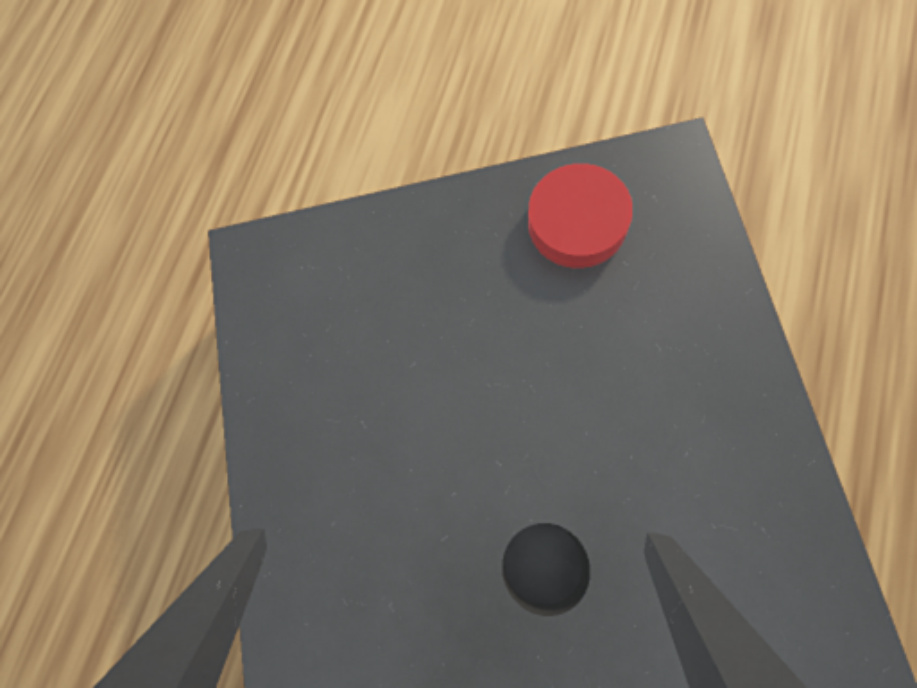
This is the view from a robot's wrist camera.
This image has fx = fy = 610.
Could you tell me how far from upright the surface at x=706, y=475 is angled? ~90 deg.
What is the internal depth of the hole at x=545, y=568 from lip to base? ~25 millimeters.
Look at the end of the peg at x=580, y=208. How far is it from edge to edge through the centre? ~32 millimeters.
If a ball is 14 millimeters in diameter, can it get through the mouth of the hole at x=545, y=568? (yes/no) Yes.
